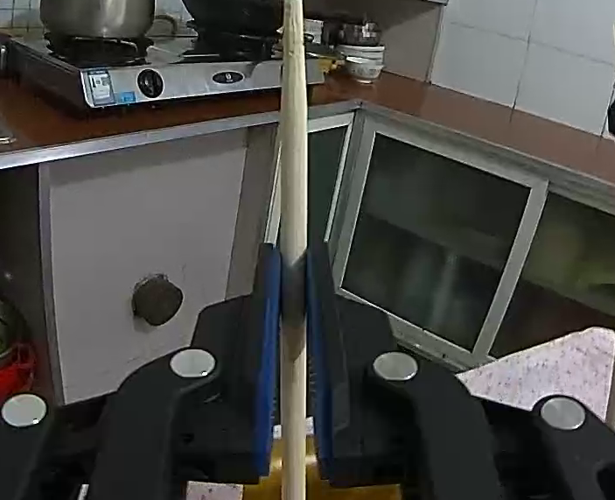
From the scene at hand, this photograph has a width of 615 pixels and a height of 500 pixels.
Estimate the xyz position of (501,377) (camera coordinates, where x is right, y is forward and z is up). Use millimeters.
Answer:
(178, 475, -126)

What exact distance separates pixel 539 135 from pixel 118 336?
3.992 ft

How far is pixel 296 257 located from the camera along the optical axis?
0.408 ft

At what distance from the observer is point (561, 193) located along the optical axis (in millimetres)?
1179

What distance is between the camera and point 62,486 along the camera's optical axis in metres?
0.069

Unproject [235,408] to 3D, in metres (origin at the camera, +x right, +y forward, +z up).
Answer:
(-0.011, 0.080, -0.024)

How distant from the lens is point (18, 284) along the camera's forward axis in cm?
95.0

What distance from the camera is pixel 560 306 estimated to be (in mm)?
1306

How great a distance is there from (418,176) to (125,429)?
1400 mm

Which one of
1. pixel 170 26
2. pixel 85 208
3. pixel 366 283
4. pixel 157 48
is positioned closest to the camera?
pixel 85 208

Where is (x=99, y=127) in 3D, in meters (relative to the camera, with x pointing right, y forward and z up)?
(-0.353, 0.851, 0.197)

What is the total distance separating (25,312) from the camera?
96.8 cm

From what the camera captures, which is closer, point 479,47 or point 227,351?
point 227,351

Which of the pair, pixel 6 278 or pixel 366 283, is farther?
pixel 366 283

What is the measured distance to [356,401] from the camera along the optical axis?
83mm

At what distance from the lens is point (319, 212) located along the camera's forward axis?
151.1 centimetres

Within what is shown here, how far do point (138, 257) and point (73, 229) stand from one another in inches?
8.01

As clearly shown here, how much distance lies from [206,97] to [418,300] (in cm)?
84.2

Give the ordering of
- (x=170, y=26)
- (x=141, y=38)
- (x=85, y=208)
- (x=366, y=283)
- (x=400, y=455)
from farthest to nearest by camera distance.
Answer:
1. (x=366, y=283)
2. (x=170, y=26)
3. (x=141, y=38)
4. (x=85, y=208)
5. (x=400, y=455)

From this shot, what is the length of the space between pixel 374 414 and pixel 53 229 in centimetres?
91.2

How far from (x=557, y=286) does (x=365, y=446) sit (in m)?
1.377

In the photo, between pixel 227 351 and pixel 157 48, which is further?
pixel 157 48

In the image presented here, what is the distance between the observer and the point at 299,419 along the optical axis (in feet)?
0.406
